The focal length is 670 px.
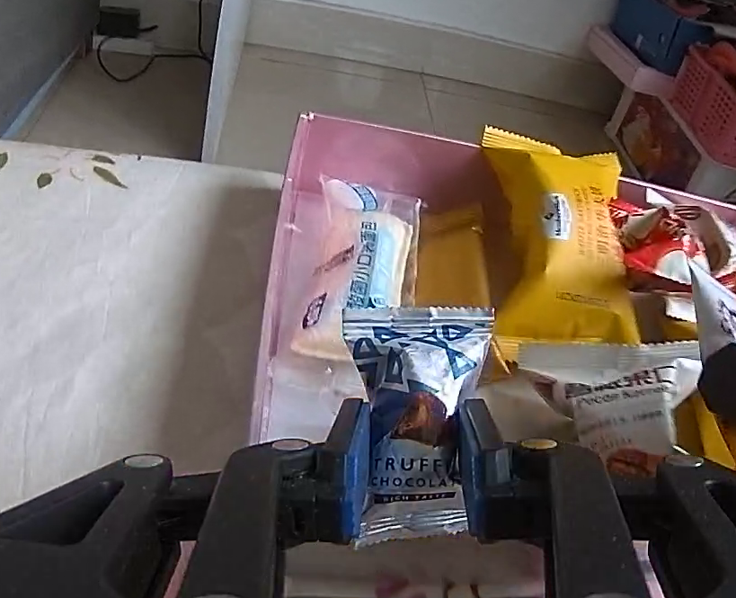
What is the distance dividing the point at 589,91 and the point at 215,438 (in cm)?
116.5

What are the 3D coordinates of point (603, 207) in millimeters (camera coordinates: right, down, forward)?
(101, -39, 275)

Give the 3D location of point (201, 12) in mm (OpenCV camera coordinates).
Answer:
(-272, -454, 983)

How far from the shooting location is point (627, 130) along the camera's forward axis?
3.654ft

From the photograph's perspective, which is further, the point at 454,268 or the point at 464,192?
the point at 464,192

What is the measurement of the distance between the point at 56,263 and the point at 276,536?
218 millimetres

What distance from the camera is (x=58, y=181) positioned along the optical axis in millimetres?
289

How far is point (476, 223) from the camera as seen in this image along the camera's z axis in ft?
0.985

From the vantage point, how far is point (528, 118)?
1.136 meters

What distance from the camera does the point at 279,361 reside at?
248 millimetres

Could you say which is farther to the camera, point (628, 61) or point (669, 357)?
point (628, 61)

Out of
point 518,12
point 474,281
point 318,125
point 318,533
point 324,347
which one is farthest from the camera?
point 518,12

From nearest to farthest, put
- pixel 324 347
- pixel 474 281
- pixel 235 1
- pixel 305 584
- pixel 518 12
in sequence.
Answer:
pixel 305 584 < pixel 324 347 < pixel 474 281 < pixel 235 1 < pixel 518 12

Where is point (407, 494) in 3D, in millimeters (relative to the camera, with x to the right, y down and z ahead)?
(8, 41, 136)

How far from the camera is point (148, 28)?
3.247 ft

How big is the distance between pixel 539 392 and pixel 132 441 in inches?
5.73

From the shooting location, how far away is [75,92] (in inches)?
33.72

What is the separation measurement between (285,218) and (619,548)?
0.626 feet

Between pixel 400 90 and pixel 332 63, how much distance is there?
129 millimetres

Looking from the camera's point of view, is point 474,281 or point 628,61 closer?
point 474,281

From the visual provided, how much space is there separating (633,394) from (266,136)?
79.5 centimetres

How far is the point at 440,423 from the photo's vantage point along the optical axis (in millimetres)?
141

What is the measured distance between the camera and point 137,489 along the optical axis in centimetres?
8.8
